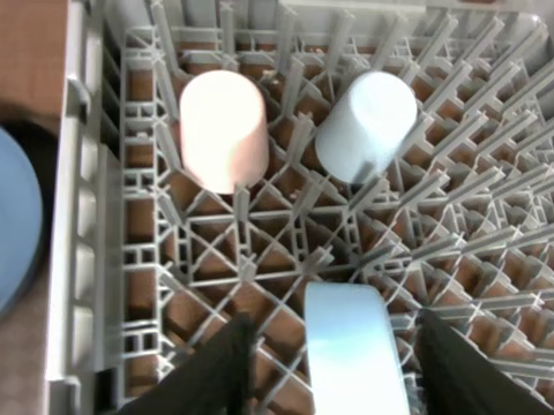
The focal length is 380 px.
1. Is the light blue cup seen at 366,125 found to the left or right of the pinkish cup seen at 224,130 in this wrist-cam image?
Right.
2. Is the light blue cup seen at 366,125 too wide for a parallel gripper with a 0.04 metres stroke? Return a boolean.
True
